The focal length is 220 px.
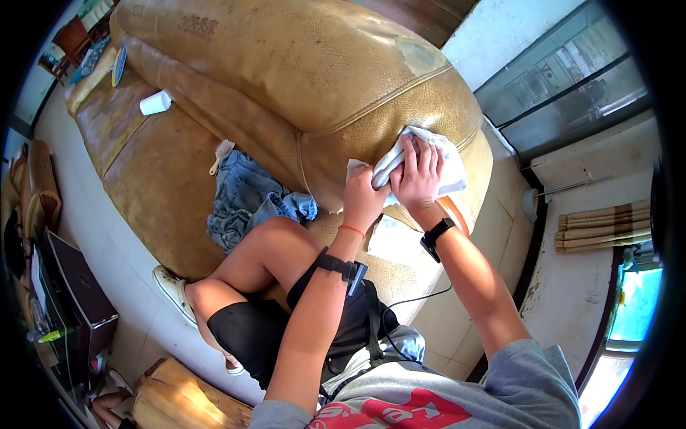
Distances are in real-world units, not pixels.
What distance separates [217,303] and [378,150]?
1.659 ft

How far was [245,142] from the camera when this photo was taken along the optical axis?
657 millimetres

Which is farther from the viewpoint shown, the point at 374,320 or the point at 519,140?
the point at 519,140

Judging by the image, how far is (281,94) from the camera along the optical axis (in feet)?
1.427

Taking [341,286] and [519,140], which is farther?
[519,140]

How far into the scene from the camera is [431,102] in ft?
1.221

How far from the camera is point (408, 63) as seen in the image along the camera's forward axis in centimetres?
35.5

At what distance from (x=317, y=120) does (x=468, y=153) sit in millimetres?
398

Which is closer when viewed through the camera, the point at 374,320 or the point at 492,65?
the point at 374,320

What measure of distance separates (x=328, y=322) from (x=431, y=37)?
2501 millimetres

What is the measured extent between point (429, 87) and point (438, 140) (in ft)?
0.388

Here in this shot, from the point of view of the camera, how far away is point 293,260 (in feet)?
1.464

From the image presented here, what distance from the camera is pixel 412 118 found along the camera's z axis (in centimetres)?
37.9

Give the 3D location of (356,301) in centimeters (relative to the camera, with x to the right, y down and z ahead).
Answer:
(5.0, 20.5, 46.8)

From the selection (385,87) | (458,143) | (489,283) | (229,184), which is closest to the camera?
(489,283)

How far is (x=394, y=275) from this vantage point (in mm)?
623

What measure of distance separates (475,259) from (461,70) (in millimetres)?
1457

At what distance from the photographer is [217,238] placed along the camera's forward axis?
0.654 metres

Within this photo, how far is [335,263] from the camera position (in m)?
0.355

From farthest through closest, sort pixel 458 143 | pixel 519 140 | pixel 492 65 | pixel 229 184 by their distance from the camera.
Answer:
1. pixel 519 140
2. pixel 492 65
3. pixel 229 184
4. pixel 458 143

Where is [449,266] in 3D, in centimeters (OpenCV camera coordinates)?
(21.0, 10.1, 35.4)

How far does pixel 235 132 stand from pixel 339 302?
0.623m

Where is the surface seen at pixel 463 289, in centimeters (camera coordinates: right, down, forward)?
(22.4, 13.7, 31.9)
